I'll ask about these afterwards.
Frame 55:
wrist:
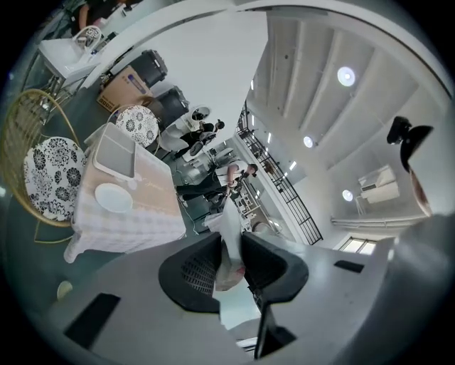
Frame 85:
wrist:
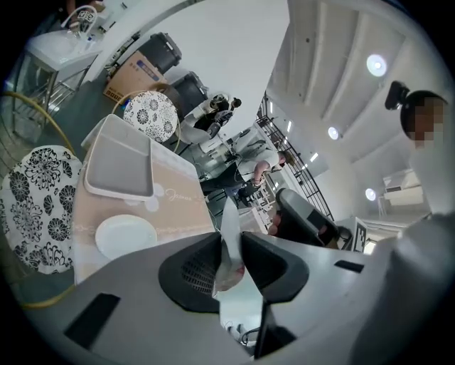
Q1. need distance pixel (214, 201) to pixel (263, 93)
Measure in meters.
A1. approx 3.67 m

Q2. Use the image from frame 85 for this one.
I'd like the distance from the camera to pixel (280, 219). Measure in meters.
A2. I'd say 0.14 m.

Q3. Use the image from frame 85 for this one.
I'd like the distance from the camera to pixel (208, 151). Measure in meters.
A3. Maybe 3.69 m.

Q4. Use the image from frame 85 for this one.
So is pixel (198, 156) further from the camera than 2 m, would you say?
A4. Yes

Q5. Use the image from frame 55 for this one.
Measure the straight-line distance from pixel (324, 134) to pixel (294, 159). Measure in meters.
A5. ~2.26 m

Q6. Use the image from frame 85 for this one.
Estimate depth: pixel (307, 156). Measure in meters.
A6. That's 5.51 m.

